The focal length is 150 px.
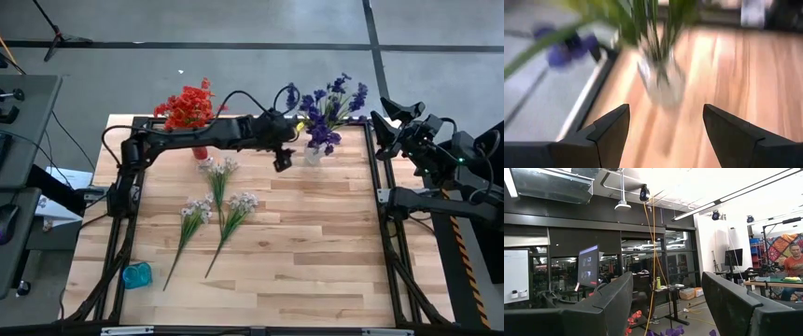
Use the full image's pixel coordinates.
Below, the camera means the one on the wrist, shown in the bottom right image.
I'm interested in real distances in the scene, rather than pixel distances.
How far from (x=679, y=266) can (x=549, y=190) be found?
13.099 ft

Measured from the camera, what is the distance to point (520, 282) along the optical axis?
8.412 ft

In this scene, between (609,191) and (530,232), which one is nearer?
(530,232)

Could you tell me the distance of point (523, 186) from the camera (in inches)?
100.64

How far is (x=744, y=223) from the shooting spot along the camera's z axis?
15.582 ft

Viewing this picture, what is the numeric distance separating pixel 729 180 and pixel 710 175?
0.621 meters

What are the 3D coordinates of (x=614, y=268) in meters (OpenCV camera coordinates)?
(-1.028, 0.383, 3.672)

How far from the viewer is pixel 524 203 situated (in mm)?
2768

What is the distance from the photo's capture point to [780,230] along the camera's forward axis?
10.321ft

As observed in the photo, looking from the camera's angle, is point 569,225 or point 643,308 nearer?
point 643,308

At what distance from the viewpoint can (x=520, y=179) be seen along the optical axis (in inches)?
95.22

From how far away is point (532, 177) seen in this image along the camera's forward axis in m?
2.410

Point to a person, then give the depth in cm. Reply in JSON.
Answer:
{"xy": [793, 268], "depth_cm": 274.1}

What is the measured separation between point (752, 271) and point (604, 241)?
3256 millimetres

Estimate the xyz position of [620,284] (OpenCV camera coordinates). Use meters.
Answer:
(-0.019, 0.017, 0.081)

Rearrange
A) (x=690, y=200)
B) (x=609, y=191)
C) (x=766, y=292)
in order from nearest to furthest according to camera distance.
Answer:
1. (x=766, y=292)
2. (x=609, y=191)
3. (x=690, y=200)

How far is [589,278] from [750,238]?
4919 mm

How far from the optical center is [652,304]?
2806 millimetres
